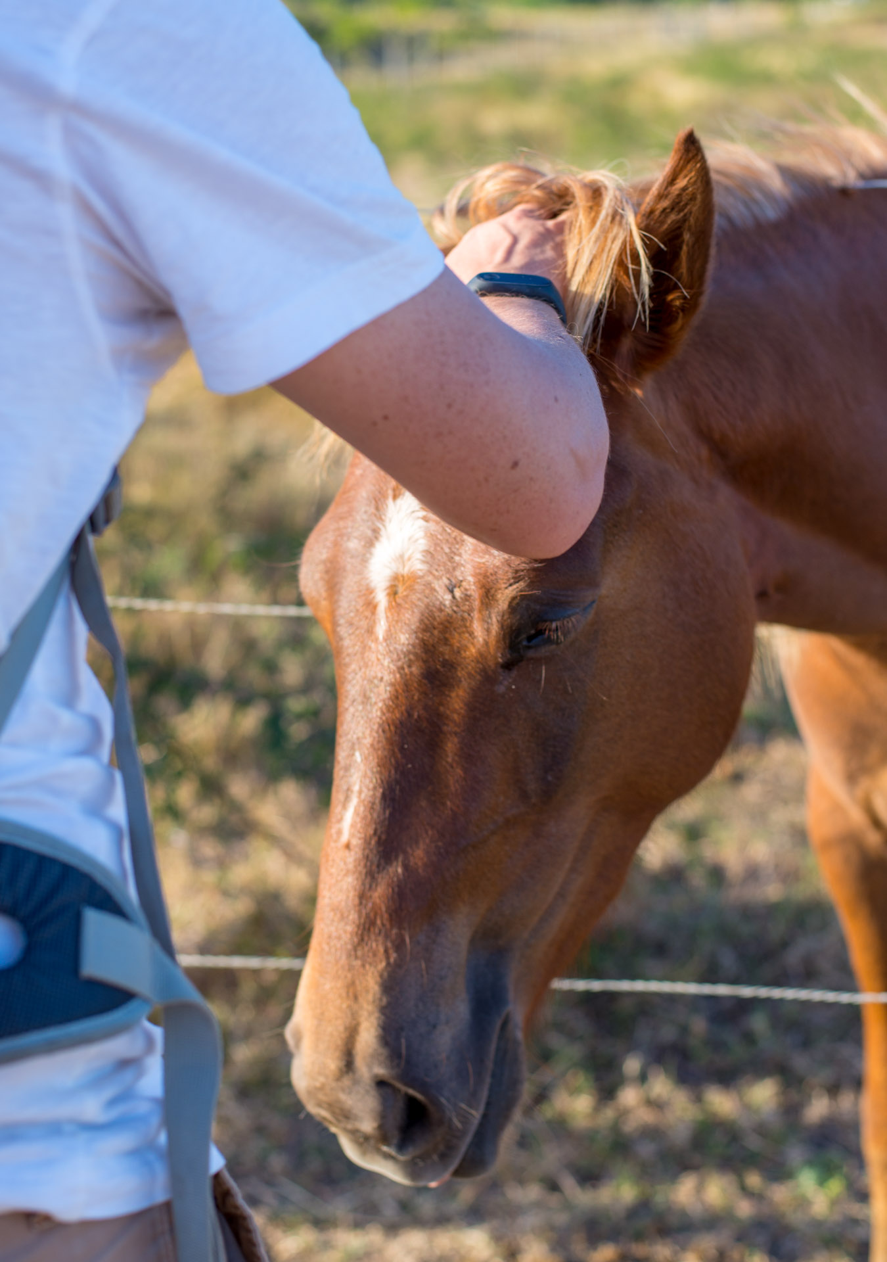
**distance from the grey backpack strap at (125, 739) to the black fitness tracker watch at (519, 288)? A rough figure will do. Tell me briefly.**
Estimated: 14 inches.

